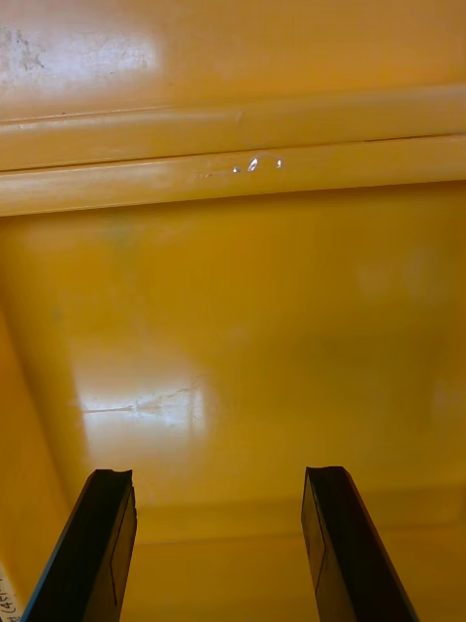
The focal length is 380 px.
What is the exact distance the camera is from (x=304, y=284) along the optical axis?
21.7 centimetres

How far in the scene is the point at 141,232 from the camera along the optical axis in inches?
8.11

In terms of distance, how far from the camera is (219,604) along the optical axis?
26.4 cm

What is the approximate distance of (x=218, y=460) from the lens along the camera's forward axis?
0.878 feet

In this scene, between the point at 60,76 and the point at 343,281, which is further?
the point at 343,281

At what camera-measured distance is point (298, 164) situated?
132 millimetres

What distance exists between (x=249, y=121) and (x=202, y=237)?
0.087 m

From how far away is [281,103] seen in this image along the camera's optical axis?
4.92 inches

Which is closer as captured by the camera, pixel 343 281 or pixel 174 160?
pixel 174 160

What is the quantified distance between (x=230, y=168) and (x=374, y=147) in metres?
0.050

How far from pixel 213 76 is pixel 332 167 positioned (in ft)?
0.283

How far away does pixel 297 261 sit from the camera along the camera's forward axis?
21.2 centimetres

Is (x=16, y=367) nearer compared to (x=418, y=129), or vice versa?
(x=418, y=129)

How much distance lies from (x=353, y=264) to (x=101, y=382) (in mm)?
170

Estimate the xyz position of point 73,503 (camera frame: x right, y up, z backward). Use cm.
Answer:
(-11.3, -15.2, -28.5)

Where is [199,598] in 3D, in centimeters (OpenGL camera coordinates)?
(-1.7, -21.1, -26.9)

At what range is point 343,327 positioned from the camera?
8.96 inches

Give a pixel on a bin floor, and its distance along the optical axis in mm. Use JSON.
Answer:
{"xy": [234, 321], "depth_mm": 226}
